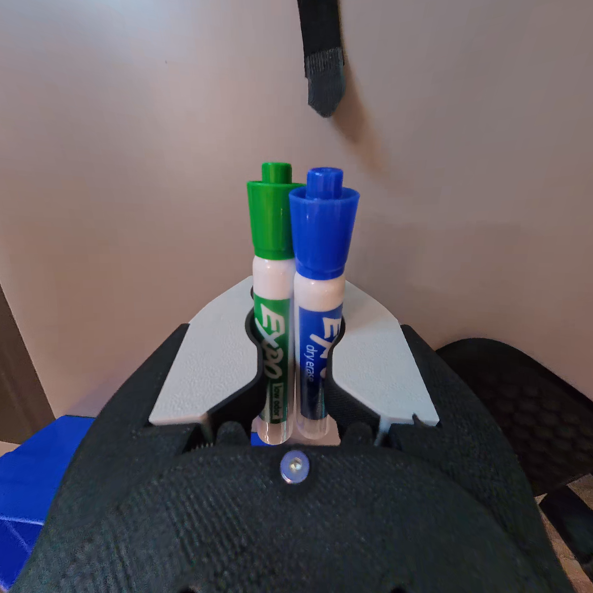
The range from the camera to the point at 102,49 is 15cm.
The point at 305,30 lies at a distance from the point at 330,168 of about 14cm.
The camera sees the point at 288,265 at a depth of 8cm.
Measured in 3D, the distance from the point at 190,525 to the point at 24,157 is 27cm.
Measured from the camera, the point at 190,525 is 4cm away.
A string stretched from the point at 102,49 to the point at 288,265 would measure 20cm.
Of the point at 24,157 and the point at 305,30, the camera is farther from the point at 24,157.
